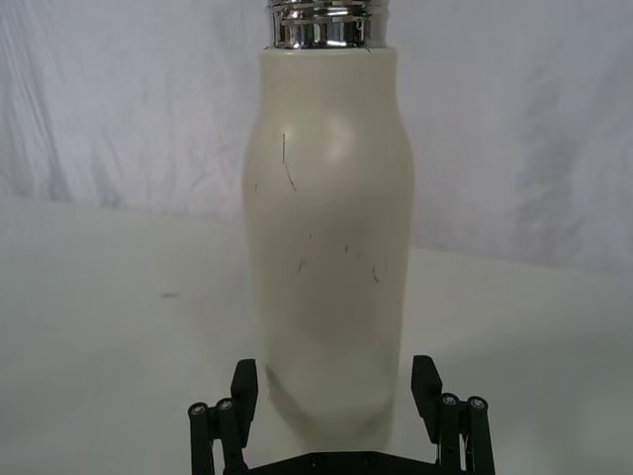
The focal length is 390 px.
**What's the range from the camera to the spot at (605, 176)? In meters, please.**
0.402 meters.

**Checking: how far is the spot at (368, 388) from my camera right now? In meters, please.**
0.179 meters.

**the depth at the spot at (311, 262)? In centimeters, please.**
14.4 centimeters.

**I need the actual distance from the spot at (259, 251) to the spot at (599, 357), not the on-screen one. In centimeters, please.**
27.5 centimeters.

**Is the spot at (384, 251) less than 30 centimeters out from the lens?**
Yes.

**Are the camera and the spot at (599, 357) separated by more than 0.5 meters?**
No.

